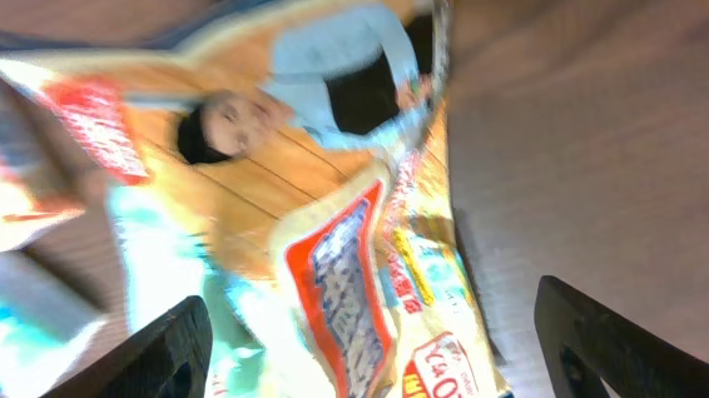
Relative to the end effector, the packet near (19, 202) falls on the left.
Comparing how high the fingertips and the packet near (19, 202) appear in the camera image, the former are lower.
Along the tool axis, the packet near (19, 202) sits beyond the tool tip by 8.4 cm.
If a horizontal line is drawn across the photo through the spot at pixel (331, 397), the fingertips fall above it.
